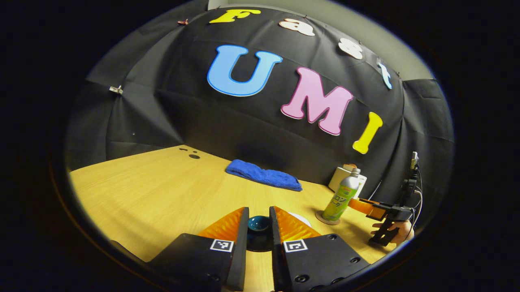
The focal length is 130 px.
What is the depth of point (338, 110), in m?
0.64
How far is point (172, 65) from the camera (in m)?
0.45
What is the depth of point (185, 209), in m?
0.20
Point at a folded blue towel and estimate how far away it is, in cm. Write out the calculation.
Position in the image: (263, 178)
Opposite edges: (228, 165), (301, 186)
Apparent size = √((301 - 228)² + (186 - 165)²) = 76 px
True size ≈ 34.8 cm
Depth = focal length × true size / apparent size = 130 × 34.8 / 76 = 59.5 cm
